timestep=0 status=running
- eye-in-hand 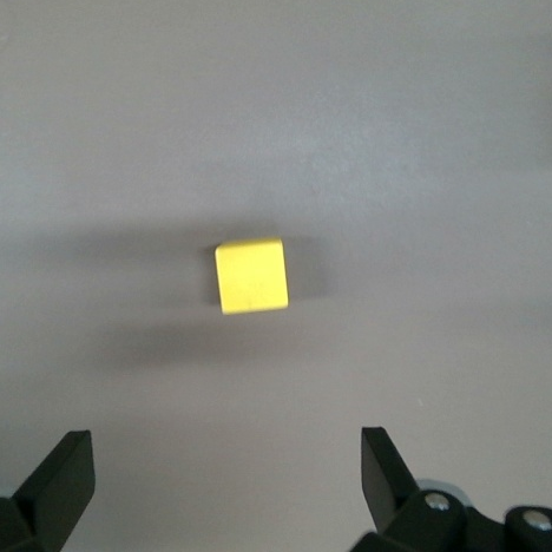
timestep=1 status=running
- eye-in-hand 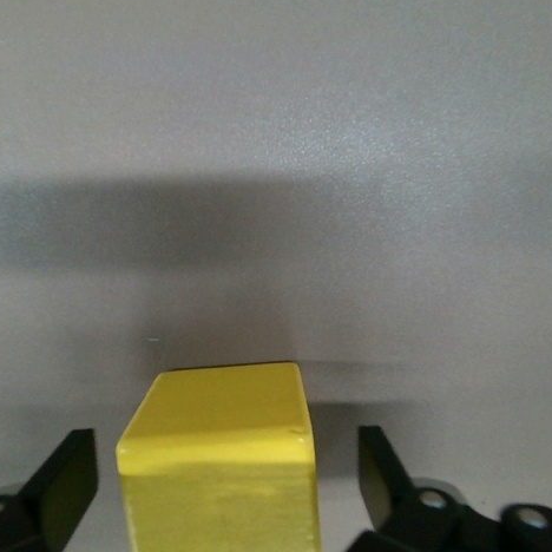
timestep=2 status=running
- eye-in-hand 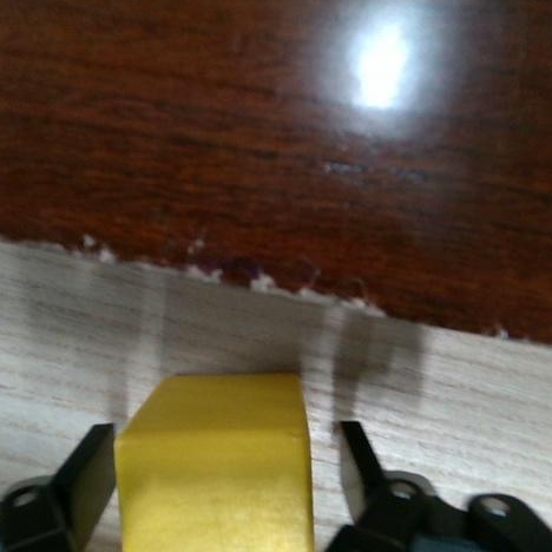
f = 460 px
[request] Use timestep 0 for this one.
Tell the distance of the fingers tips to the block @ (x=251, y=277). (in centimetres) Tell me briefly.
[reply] The block @ (x=251, y=277) is 18.2 cm away.
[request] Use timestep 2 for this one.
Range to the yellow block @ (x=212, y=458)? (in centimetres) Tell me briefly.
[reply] I'd say 11.1 cm.
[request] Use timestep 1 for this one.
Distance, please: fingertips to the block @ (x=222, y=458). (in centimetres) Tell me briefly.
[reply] 5.0 cm in a straight line.
